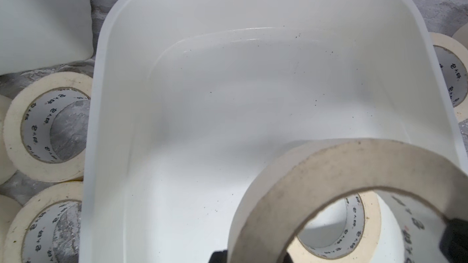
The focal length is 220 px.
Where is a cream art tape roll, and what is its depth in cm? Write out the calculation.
Position in the image: (59, 90)
Endpoints: (40, 181), (50, 74)
Span in pixels = √((50 − 40)² + (181 − 74)²) = 107 px
Physical span ≈ 11.2 cm
Distance = focal length × physical span / span in pixels = 220 × 11.2 / 107 = 23.0 cm
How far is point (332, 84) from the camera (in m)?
0.30
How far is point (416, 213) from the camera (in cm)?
9.2
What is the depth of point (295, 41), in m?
0.31
